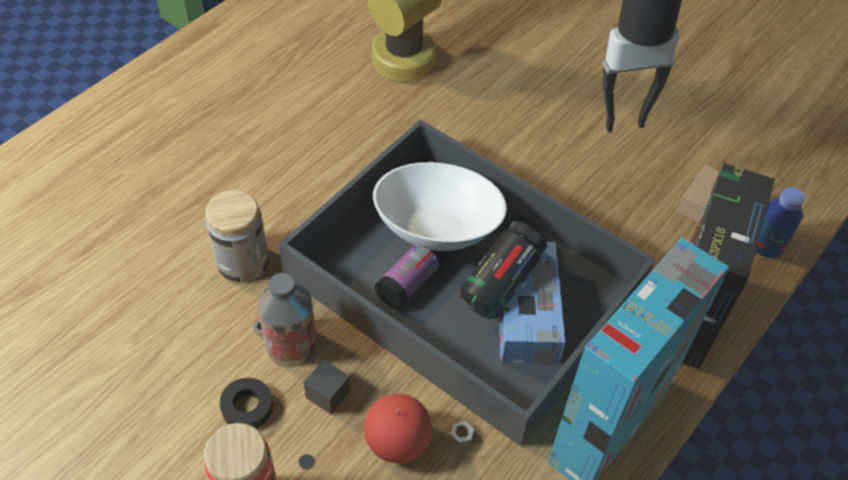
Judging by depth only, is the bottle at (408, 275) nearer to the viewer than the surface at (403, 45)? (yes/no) yes
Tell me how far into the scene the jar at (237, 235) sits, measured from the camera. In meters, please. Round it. 1.2 m
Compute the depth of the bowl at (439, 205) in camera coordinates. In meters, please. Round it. 1.3 m
